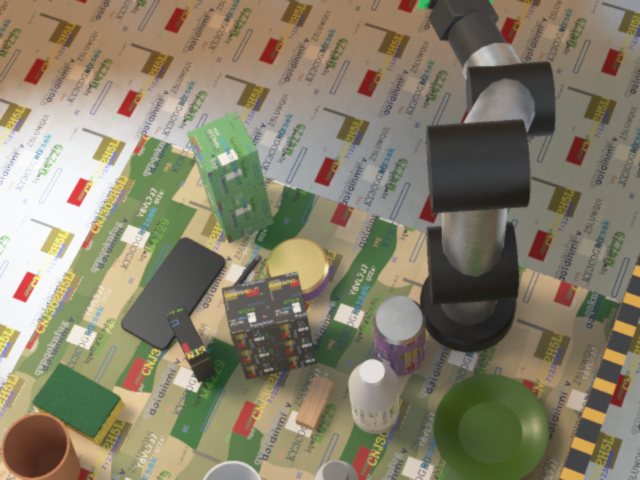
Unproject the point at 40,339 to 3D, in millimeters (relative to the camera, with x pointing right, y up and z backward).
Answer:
(-382, -136, -1755)

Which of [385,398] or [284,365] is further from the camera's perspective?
[284,365]

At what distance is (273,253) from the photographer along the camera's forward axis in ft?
5.738

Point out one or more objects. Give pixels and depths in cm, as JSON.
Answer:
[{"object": "bottle", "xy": [374, 396], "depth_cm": 155.9}, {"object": "cup", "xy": [39, 449], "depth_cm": 166.2}]

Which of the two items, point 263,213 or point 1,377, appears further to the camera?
point 1,377

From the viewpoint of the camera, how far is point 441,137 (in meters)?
1.386

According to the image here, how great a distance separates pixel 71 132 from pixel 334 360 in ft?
4.469

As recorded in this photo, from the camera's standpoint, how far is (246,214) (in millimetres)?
1750

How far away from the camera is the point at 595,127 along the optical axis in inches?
110.01

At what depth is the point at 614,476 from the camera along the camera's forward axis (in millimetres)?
2459

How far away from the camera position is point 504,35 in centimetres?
291.4

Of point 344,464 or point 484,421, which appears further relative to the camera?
point 484,421

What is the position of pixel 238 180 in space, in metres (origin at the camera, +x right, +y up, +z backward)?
(-0.106, 0.077, -1.664)

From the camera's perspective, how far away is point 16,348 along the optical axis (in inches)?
104.73

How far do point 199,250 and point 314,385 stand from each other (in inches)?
10.32

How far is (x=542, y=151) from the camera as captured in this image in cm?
277.7

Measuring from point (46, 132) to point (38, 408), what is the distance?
130.4 cm

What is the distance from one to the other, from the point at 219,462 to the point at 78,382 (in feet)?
0.702
